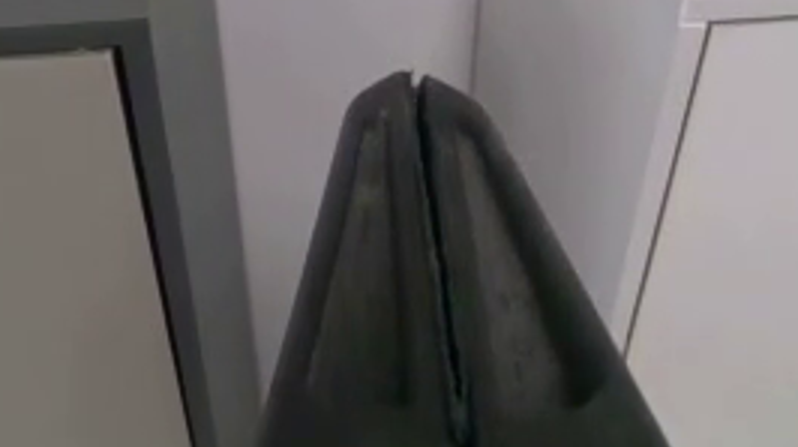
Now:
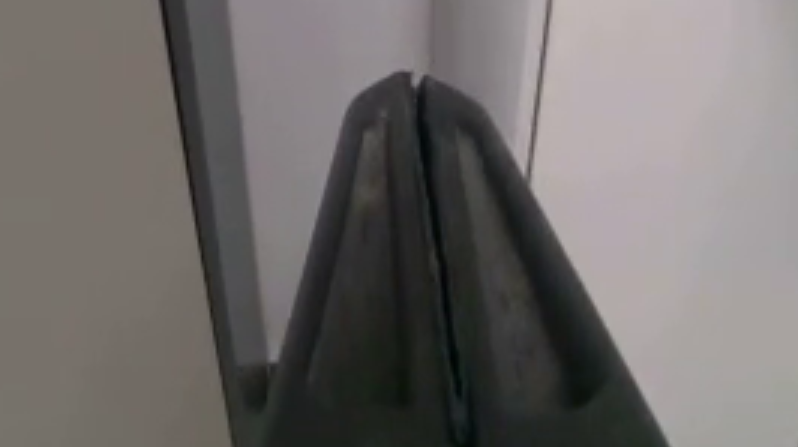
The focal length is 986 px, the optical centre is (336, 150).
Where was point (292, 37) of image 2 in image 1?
[307, 131]
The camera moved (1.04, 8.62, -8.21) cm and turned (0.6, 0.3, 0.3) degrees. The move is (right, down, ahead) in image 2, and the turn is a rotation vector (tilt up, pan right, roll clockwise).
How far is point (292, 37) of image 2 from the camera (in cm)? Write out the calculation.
In image 1: (307, 131)
Lens distortion: small
Without the rotation = (307, 131) rotated by (-0.6, -0.3, -0.3) degrees = (302, 141)
Parallax in y = 141 - 37 = 104 px
Pixels from centre = 141 - 150 = -9 px
Depth = (focal length × move down - pixels from centre × move ahead) / parallax = (986 × 8.62 - (-9) × (-8.21)) / 104 = (8499.32 - 73.89) / 104 = 8425.43 / 104 = 81.0 cm
